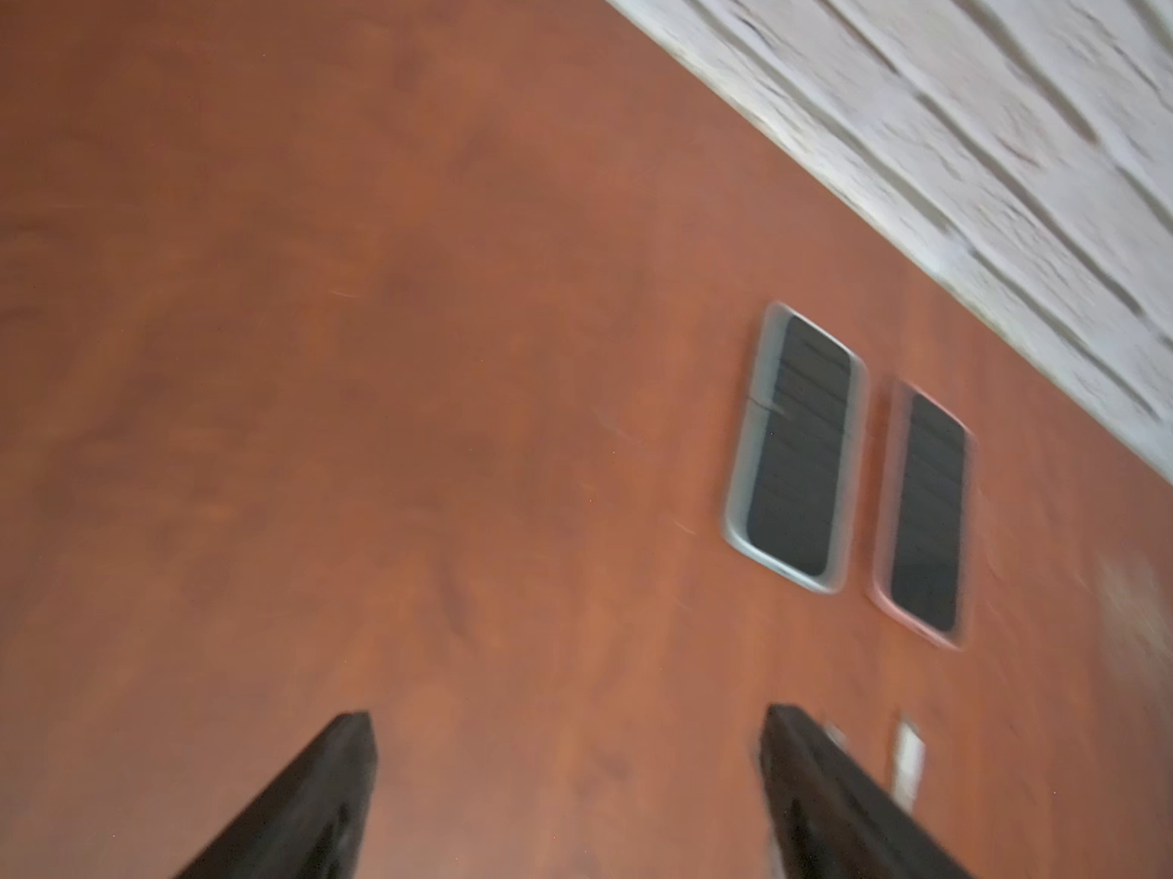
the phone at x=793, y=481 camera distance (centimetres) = 28.1
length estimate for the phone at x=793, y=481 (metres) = 0.147
